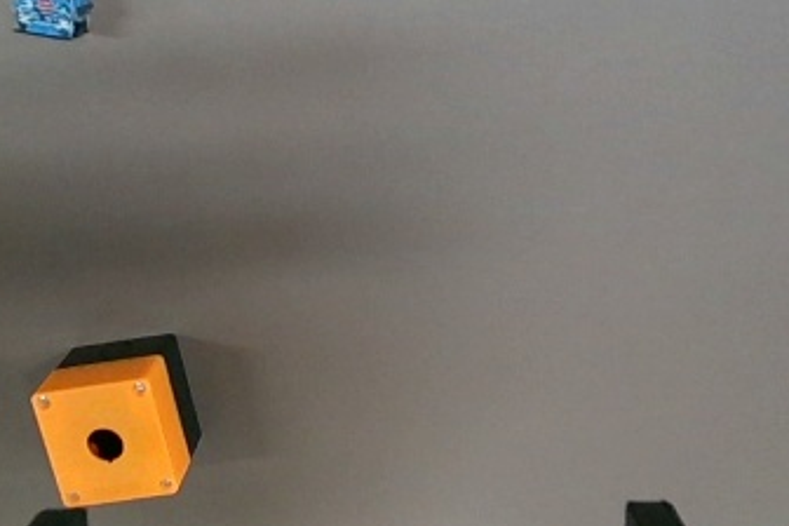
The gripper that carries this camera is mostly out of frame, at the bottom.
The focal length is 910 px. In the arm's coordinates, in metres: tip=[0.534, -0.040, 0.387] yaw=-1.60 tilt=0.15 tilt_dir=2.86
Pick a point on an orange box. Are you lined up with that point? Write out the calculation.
Orange box: pixel (118, 421)
Where the gripper would land: (418, 120)
Offset right in the picture ≈ -0.177 m
Offset up in the picture ≈ -0.167 m
Picture right, in the arm's axes = (cos(yaw), sin(yaw)) = (cos(-1.60), sin(-1.60)) = (-0.029, -1.000)
Picture up, in the arm's axes = (-sin(yaw), cos(yaw)) = (1.000, -0.029)
Move = offset right × picture right + offset up × picture up = -0.177 × (-0.029, -1.000) + (-0.167) × (1.000, -0.029) = (-0.162, 0.182) m
Goal = tip + move = (0.534, -0.040) + (-0.162, 0.182) = (0.372, 0.142) m
Distance to move = √((-0.162)² + 0.182²) = 0.244 m
Lined up (within 0.02 m)? 0.244 ≥ 0.02, so no
